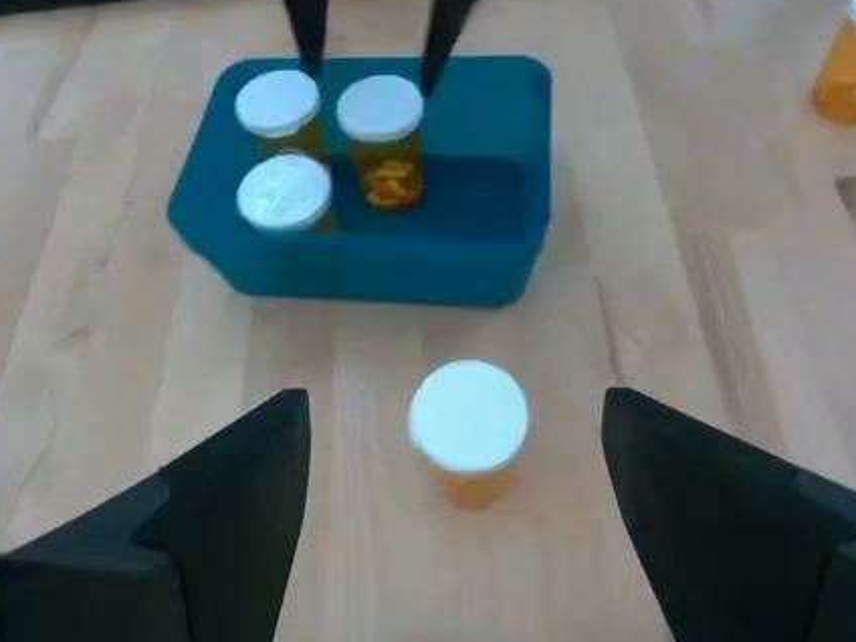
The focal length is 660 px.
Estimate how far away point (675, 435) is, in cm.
8.6
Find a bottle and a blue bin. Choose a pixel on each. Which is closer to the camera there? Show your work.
Bottle: pixel (380, 101), depth ≈ 33.8 cm
Blue bin: pixel (443, 253), depth ≈ 29.6 cm
Compare the depths: 29.6 < 33.8
Closer to the camera: blue bin
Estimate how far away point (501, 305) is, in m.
0.341
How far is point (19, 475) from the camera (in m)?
0.327
